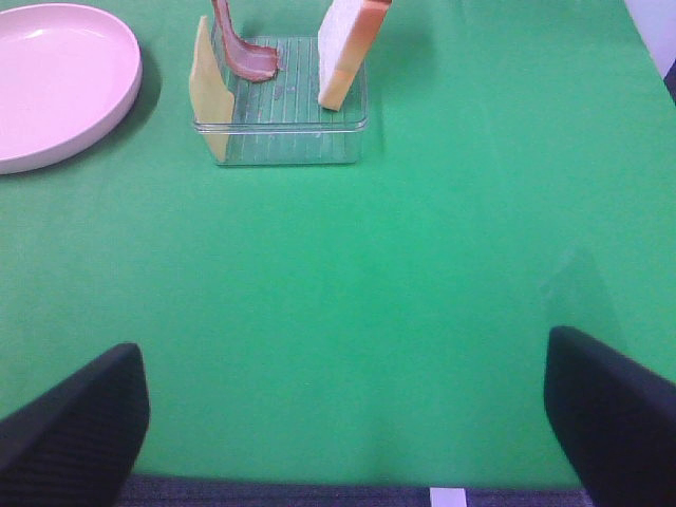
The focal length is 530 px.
The gripper is lined up with the bacon strip once it moves 7.0 centimeters to the left and 4.5 centimeters up.
The axial distance from the jaws to the bacon strip is 42.7 centimeters.
